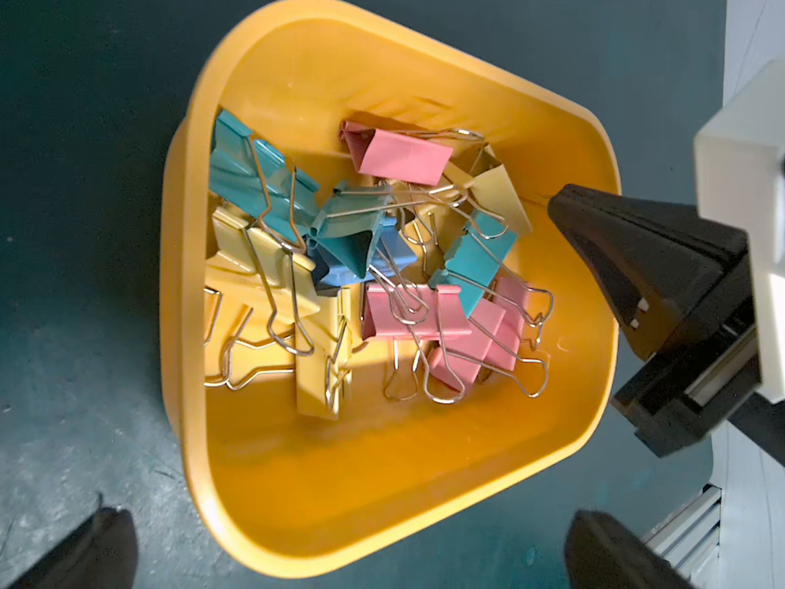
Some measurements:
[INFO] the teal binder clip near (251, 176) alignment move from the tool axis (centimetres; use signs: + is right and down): (-3.8, -4.2)
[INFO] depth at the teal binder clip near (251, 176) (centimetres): 17.3
